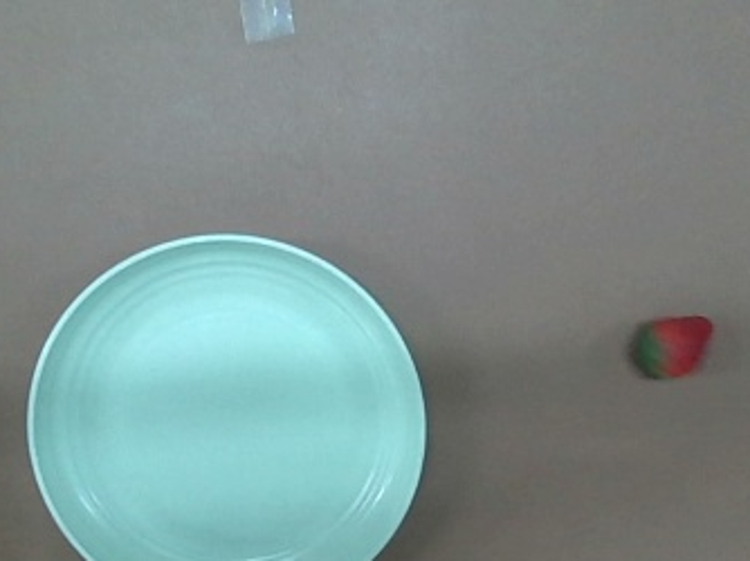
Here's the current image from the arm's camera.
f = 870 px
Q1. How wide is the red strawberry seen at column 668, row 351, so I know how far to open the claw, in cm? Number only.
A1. 4

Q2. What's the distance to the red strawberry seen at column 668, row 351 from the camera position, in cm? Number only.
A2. 45

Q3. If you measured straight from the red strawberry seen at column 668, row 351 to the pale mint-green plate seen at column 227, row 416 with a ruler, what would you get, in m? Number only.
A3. 0.23

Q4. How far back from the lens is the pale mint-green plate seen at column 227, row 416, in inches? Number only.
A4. 18

